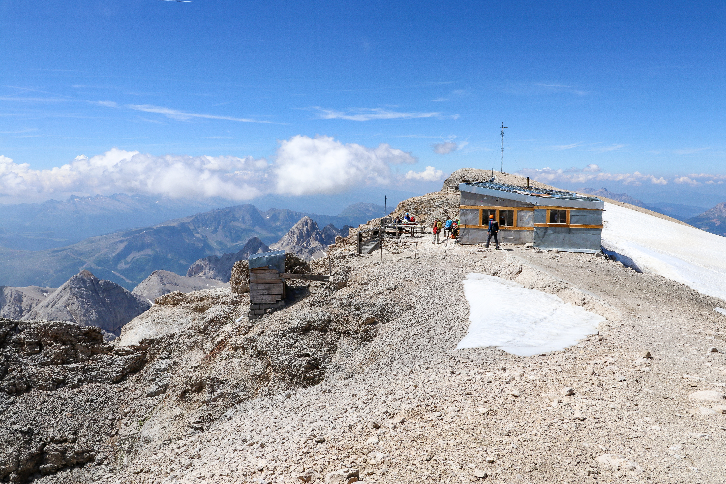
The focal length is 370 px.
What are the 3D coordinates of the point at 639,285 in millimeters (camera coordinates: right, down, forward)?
(14369, 2270, 18953)

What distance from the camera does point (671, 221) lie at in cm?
5634

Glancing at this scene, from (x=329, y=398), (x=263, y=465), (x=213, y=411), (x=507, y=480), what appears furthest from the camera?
(x=213, y=411)

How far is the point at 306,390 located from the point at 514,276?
12515 millimetres

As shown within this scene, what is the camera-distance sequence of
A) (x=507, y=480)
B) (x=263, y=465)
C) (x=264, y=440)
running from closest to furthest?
1. (x=507, y=480)
2. (x=263, y=465)
3. (x=264, y=440)

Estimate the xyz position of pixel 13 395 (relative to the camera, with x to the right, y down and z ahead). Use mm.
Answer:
(-13653, 5992, 14258)

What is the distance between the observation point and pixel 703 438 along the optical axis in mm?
6301

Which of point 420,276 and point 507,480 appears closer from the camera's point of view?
point 507,480

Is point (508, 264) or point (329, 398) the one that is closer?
point (329, 398)

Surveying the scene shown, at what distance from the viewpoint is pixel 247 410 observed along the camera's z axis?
13.1m

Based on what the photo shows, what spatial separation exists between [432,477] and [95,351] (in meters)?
17.4

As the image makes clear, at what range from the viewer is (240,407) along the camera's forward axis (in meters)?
13.5

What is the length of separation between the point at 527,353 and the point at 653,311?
7783 millimetres

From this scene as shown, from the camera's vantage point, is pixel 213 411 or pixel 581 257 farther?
pixel 581 257

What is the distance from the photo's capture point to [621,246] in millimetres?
37562

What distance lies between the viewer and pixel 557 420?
7.29 meters

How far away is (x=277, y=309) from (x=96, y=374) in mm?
8203

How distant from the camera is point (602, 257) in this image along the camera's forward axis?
26062 millimetres

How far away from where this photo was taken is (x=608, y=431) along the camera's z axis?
679 cm

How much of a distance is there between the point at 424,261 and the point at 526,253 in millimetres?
8427

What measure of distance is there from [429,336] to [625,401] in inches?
245

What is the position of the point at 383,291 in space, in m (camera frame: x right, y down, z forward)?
(0.98, 2.39, 17.61)

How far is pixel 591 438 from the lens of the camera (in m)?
6.64
